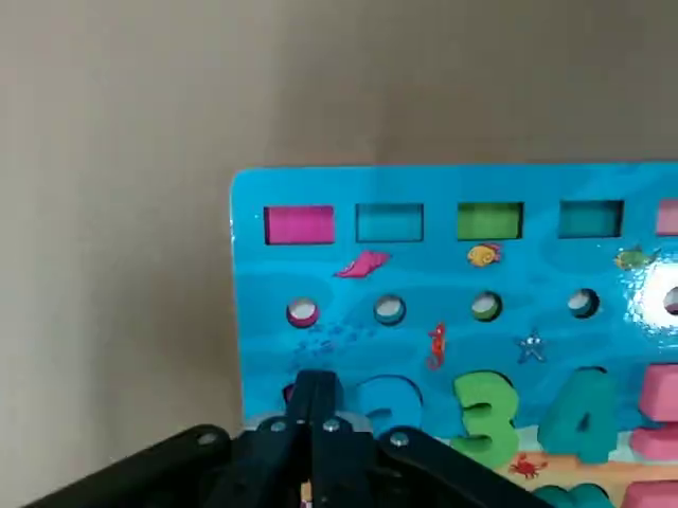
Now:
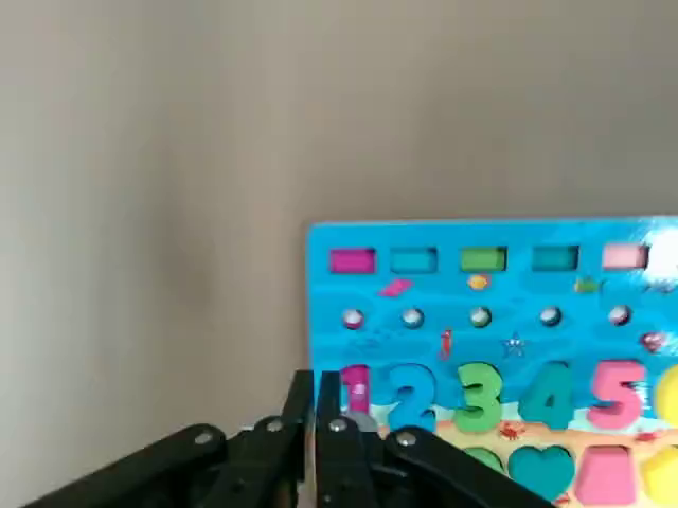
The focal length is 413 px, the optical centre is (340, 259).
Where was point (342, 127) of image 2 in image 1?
out of view
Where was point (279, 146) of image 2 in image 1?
out of view
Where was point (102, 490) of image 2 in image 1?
on the gripper
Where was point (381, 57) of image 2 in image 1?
out of view
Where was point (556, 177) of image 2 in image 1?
out of view
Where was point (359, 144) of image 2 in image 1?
out of view
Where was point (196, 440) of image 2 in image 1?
on the gripper
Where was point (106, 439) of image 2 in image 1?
out of view
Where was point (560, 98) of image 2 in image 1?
out of view
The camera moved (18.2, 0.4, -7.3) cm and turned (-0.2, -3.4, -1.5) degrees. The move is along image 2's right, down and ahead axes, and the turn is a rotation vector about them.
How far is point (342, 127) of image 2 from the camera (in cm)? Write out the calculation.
Match in image 1: out of view, so can't triangulate
Depth: about 21.6 cm
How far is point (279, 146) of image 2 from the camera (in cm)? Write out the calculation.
Match in image 1: out of view, so can't triangulate
Depth: about 21.8 cm
